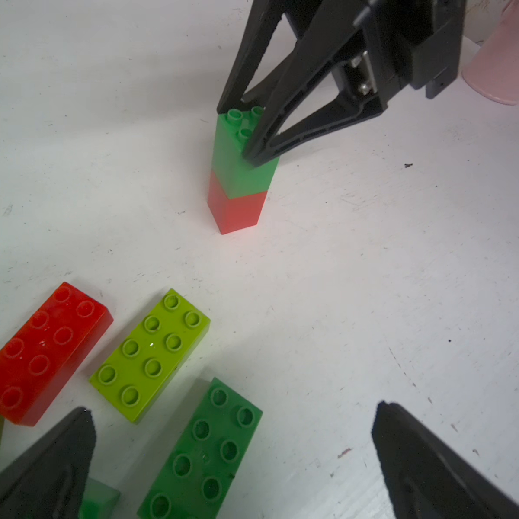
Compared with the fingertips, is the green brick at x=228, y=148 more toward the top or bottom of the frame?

top

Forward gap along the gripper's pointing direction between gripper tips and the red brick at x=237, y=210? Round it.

0.14 metres

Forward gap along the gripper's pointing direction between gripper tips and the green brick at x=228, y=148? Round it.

0.12 metres

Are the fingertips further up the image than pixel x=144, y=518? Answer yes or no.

yes

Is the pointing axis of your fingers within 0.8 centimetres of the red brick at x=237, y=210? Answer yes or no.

no

